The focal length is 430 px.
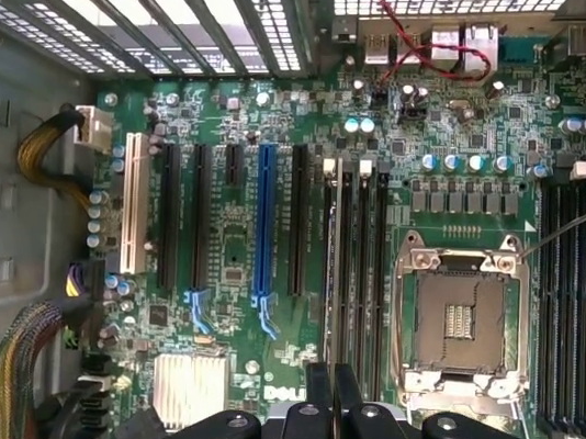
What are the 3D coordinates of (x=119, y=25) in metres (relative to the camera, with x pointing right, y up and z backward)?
(-0.083, 0.093, -0.204)

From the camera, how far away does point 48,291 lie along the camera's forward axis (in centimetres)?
25.4

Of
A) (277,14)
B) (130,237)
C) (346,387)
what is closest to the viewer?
(346,387)

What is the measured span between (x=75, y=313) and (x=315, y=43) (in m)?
0.19

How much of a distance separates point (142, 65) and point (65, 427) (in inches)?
8.31

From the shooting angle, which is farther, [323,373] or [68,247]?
[68,247]

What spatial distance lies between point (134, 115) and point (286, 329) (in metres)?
0.17

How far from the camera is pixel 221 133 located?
0.27m

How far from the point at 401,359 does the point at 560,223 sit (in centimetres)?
12.0

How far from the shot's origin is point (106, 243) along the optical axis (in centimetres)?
27.7

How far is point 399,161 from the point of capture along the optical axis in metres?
0.26

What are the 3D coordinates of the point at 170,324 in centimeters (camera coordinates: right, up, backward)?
(-7.7, -6.6, -27.3)

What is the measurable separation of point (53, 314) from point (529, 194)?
262 mm

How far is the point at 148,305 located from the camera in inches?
10.84

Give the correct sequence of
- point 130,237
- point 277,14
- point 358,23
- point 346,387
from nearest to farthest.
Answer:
1. point 346,387
2. point 277,14
3. point 358,23
4. point 130,237

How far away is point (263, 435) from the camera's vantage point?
97mm

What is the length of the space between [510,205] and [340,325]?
120 millimetres

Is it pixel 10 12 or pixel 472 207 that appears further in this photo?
pixel 472 207

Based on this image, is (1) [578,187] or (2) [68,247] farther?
(2) [68,247]

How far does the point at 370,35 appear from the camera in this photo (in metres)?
0.24

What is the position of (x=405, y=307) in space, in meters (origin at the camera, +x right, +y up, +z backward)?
(0.067, -0.052, -0.255)

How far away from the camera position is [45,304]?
20.6 cm

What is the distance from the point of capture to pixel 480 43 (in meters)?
0.23
